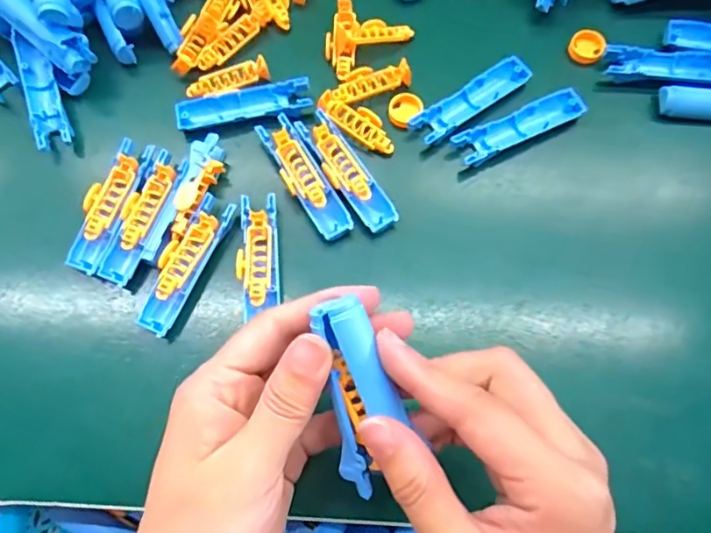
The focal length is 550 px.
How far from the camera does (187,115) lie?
0.313 metres

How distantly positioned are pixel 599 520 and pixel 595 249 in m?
0.199

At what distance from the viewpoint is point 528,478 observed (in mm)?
171

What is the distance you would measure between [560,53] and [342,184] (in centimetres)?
16.4

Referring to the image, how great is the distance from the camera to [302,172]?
0.962 ft

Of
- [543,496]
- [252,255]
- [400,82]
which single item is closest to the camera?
[543,496]

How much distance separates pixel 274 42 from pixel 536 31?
0.161 meters

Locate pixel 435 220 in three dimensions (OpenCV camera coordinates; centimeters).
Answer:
(4.7, -2.7, 32.5)

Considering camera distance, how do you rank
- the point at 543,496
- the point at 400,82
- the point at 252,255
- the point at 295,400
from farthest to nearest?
the point at 400,82 > the point at 252,255 > the point at 295,400 > the point at 543,496

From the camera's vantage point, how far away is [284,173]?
291 millimetres

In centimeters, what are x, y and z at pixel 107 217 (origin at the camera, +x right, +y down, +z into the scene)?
(-13.3, -2.6, 28.8)

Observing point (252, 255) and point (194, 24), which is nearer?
point (252, 255)

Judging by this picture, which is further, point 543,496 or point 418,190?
point 418,190

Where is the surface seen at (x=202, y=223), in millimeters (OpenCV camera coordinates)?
(-79, -23, 282)

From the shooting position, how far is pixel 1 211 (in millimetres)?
331

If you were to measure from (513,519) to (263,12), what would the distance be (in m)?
0.300

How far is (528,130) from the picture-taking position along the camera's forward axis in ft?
1.017

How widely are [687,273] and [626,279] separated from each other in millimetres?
36

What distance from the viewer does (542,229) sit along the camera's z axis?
33.1 centimetres

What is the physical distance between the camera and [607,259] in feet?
1.084

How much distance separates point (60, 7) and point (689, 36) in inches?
14.08

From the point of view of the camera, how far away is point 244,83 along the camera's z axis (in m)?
0.315

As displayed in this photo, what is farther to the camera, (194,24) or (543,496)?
(194,24)
